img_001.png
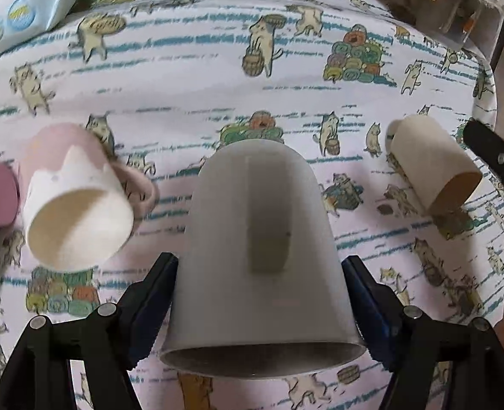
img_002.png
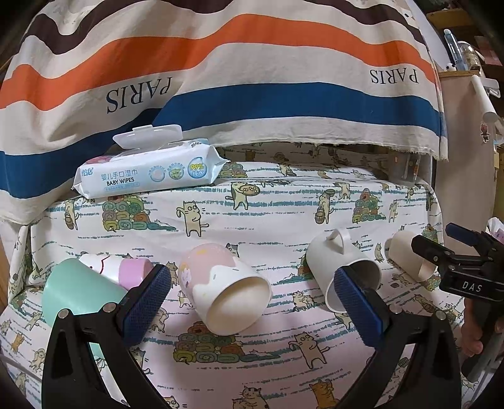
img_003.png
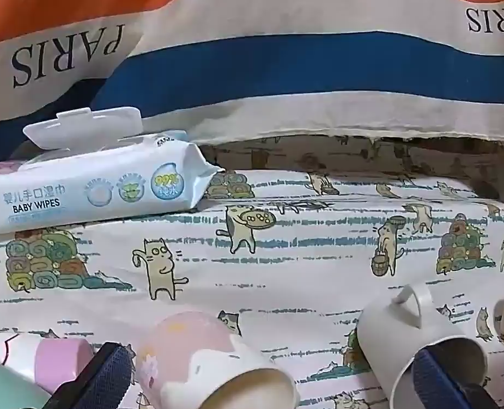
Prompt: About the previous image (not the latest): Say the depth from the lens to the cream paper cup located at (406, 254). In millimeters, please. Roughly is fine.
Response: The cream paper cup located at (406, 254) sits about 274 mm away.

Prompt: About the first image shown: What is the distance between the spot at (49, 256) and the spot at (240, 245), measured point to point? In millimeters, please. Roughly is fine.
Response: Around 155 mm.

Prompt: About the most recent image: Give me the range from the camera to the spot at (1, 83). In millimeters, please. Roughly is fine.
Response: It's roughly 203 mm from the lens.

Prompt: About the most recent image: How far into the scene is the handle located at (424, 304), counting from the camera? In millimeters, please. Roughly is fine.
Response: It's about 212 mm away.

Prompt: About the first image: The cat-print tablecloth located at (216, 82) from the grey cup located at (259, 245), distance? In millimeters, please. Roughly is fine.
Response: Around 164 mm.

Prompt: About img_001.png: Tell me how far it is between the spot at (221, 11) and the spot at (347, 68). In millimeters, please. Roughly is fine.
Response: It comes to 136 mm.

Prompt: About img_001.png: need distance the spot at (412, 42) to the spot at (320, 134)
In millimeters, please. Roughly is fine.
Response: Just about 157 mm.

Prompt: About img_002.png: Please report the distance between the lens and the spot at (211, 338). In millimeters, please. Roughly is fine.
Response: Estimated at 182 mm.

